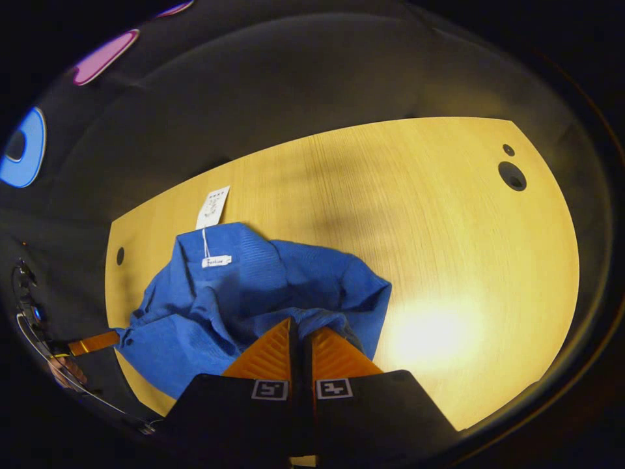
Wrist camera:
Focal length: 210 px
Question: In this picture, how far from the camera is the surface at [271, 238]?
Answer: Somewhere near 26.5 centimeters.

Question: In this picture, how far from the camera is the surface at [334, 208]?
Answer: Somewhere near 25.3 centimeters.

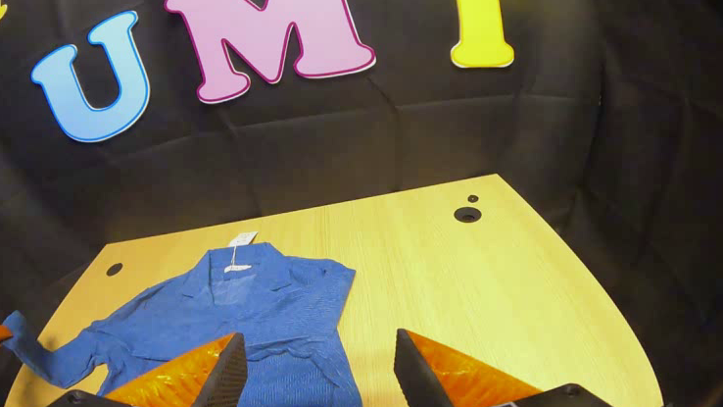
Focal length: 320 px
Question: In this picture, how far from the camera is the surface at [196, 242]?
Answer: Somewhere near 67.4 centimeters.

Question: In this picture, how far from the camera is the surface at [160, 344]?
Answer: Somewhere near 38.0 centimeters.

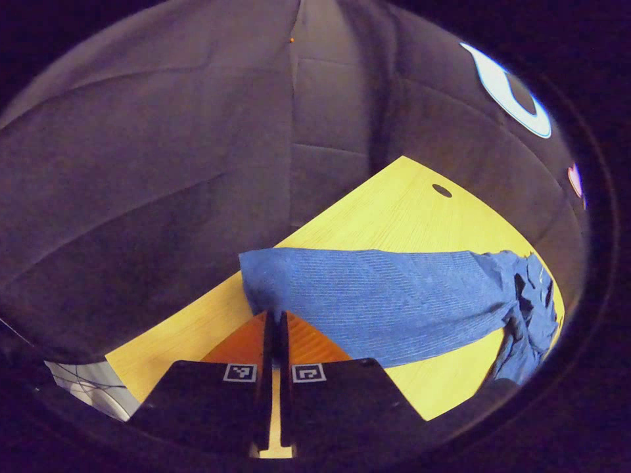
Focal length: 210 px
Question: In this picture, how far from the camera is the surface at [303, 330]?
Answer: Somewhere near 11.1 centimeters.

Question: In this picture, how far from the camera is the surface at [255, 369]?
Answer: Somewhere near 6.6 centimeters.

